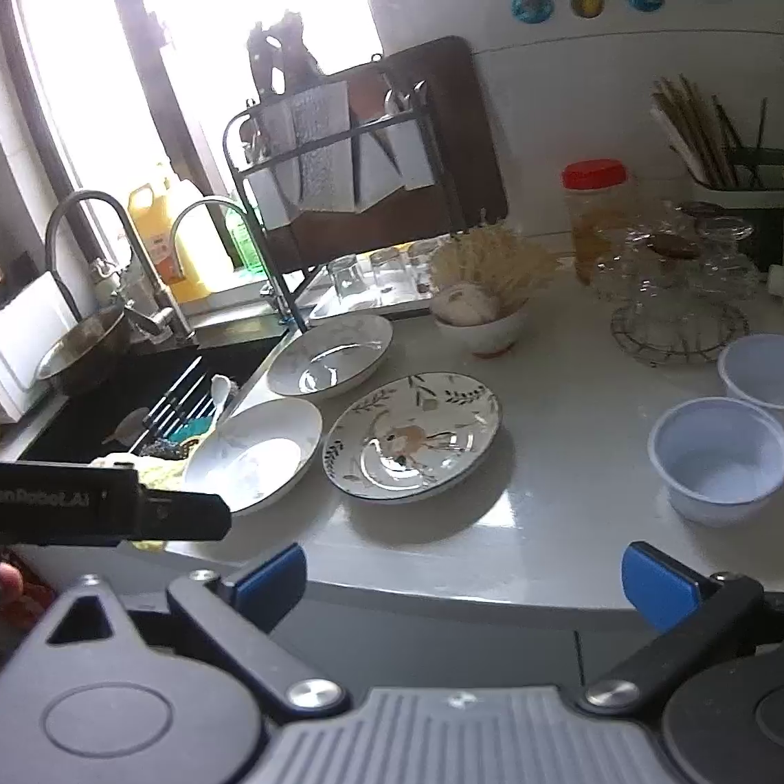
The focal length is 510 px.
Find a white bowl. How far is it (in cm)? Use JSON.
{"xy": [718, 454], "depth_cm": 40.6}
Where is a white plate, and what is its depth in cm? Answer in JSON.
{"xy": [401, 444], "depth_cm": 51.8}
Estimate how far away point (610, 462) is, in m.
0.444
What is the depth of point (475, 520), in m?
0.430
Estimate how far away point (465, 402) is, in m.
0.531
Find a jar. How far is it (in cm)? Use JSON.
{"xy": [596, 187], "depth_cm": 60.7}
